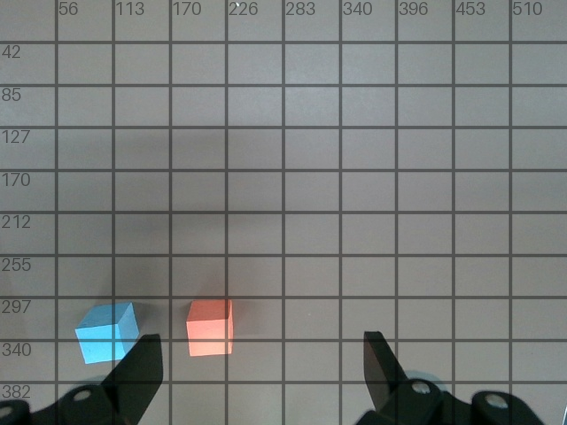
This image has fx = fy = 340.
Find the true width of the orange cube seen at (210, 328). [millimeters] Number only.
67

